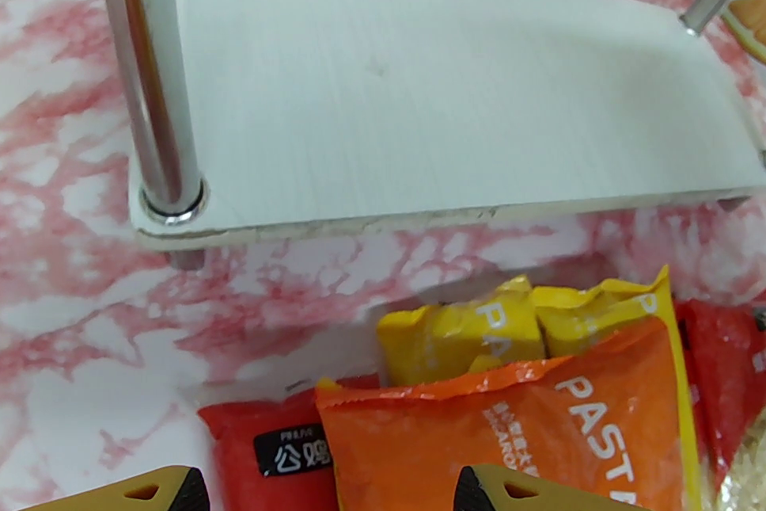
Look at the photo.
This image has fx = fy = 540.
> If the goal is to get the red spaghetti pack nearer the photo's vertical midline, should I tap its left or right side?
Left.
> Which vertical line of a 3x3 composition grid lies farther from the red spaghetti pack: right or left?
Right.
